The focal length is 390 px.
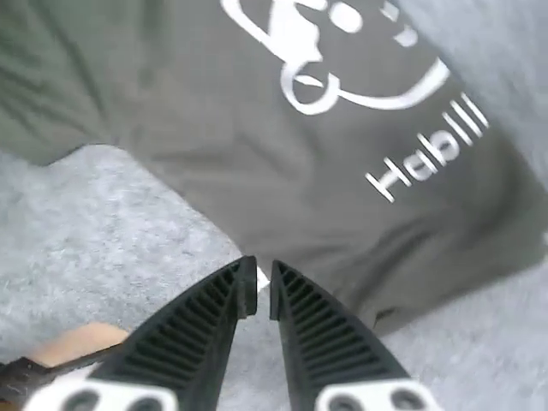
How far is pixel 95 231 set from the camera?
0.229 metres

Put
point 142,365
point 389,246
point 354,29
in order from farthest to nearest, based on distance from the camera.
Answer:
point 389,246 → point 354,29 → point 142,365

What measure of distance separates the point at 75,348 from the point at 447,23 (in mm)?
297

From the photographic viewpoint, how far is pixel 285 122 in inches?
8.23

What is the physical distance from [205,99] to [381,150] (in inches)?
3.94

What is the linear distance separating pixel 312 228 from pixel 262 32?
0.111m

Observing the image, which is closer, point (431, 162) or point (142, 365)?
point (142, 365)

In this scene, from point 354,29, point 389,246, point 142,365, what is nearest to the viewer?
point 142,365

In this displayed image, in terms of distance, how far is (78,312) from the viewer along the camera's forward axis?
0.809 ft

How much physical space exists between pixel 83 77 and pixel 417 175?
0.614 ft

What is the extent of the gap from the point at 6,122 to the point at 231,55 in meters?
0.125

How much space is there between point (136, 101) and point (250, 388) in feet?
0.674

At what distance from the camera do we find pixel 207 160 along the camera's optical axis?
0.216 metres

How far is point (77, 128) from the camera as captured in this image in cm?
20.8

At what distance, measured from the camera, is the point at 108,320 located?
25.1 cm

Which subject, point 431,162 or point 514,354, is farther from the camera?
point 514,354

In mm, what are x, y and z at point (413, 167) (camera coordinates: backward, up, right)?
(-220, 22, 75)

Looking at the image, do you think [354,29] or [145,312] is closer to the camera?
[354,29]

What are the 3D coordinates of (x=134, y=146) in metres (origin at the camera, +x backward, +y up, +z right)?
(-0.212, 0.032, -0.081)

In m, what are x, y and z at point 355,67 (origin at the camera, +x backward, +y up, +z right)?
(-0.200, 0.072, 0.038)

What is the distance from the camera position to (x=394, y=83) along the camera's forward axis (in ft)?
0.668

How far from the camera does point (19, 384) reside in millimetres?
250

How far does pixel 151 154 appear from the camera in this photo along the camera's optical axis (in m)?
0.214
